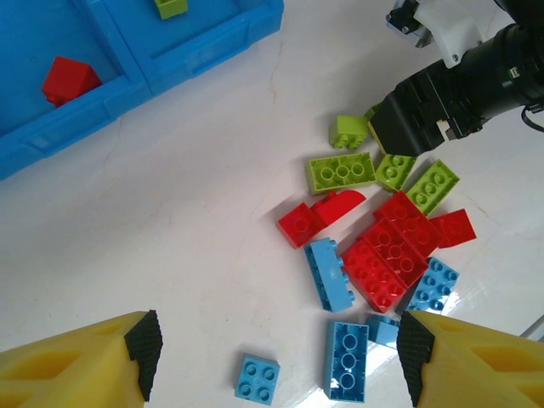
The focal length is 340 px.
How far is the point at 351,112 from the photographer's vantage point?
369 millimetres

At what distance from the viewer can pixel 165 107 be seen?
34.5cm

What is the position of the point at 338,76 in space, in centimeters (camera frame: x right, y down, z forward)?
(7.5, -14.3, 37.7)

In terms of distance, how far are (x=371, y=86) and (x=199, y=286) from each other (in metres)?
0.286

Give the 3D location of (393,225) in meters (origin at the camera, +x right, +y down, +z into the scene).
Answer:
(0.116, 0.021, 0.319)

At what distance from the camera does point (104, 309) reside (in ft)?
0.969

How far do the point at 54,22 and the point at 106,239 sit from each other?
23.9 centimetres

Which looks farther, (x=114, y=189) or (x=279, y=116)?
(x=279, y=116)

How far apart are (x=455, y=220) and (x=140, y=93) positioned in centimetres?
32.5

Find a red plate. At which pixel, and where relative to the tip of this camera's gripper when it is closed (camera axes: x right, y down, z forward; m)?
[387,259], offset (0.108, 0.019, 0.224)

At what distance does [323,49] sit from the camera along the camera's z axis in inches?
15.10

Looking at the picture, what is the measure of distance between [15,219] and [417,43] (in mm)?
391

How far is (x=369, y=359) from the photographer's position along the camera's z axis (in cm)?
31.1

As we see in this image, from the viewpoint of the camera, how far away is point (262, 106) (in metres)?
0.358

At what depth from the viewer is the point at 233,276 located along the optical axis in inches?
12.38

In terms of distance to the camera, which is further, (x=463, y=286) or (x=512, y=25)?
(x=463, y=286)

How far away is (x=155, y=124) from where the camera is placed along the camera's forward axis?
34.0 centimetres

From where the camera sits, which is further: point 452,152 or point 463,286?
point 452,152
